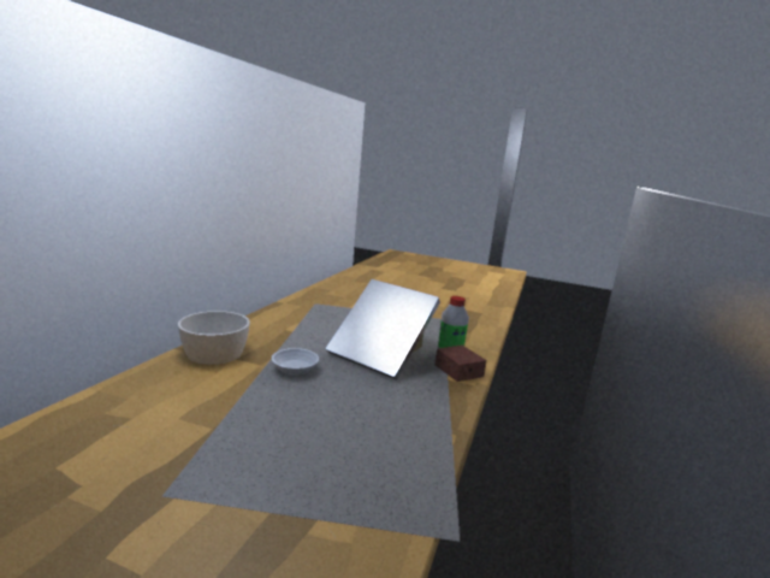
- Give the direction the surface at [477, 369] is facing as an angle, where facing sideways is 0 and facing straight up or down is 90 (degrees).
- Around 0 degrees.
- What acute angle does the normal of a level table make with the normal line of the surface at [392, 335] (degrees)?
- Around 41 degrees.
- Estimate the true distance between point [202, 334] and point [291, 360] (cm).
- Around 16 cm.
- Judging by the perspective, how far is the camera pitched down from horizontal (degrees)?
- Around 16 degrees.
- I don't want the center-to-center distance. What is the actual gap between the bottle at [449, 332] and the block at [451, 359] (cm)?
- Around 1 cm.
